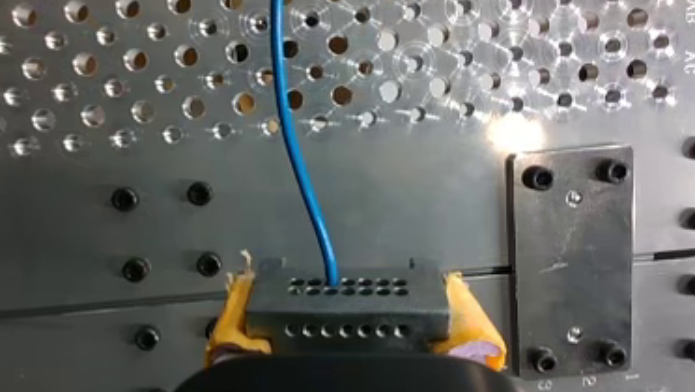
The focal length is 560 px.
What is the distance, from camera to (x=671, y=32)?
23.3 centimetres

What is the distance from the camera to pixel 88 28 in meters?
0.222

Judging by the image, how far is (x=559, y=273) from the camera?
241mm

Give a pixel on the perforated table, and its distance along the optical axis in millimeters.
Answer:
(53, 219), 232 millimeters

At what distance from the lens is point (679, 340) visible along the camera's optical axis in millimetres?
253

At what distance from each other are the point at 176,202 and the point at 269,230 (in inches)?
1.59

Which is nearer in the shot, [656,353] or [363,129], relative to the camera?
[363,129]

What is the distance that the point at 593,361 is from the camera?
0.814 feet

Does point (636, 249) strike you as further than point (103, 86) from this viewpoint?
Yes

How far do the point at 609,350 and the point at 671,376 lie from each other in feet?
0.125

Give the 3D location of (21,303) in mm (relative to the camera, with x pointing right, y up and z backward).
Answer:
(-139, -46, -237)

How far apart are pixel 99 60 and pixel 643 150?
225 millimetres

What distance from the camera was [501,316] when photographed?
248 millimetres

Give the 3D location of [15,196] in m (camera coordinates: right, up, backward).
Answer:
(-0.136, 0.000, -0.230)

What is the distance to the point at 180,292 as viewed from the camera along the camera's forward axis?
239 millimetres

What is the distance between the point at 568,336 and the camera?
0.246m

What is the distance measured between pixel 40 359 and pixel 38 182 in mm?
78

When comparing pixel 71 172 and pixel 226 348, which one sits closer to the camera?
pixel 226 348

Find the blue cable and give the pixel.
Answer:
(296, 148)
